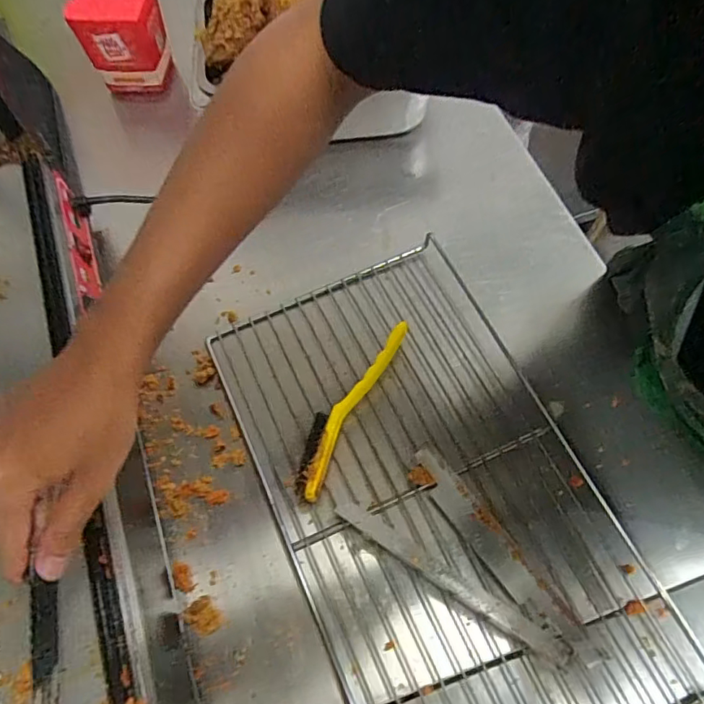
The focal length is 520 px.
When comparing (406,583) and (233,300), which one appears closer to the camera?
(406,583)

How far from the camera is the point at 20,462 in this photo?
0.898 ft

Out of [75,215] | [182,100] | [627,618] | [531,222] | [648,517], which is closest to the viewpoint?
[627,618]

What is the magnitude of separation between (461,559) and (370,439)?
153mm

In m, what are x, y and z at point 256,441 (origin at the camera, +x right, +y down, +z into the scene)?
(-0.103, 0.100, 0.552)

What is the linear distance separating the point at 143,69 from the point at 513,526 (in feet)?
2.588

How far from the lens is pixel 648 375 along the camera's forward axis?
1.856 ft

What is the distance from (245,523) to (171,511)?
0.256 feet

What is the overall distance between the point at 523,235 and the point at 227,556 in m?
0.523

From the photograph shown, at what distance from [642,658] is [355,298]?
47.1cm

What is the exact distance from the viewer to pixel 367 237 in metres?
0.688

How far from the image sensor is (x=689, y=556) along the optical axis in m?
0.490

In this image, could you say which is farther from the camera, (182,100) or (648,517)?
(182,100)

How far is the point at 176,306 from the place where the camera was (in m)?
0.336

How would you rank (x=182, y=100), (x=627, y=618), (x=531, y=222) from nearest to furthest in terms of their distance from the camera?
1. (x=627, y=618)
2. (x=531, y=222)
3. (x=182, y=100)

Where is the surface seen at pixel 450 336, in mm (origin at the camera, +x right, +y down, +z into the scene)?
(115, -13, 608)

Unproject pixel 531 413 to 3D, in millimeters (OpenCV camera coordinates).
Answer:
(192, 69, 554)

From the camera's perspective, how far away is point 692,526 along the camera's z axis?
505 mm

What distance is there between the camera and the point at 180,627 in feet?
1.500

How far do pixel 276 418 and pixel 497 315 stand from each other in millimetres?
286

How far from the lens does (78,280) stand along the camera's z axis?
0.548 m

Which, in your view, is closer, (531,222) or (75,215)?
(75,215)

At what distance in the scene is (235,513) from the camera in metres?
0.517
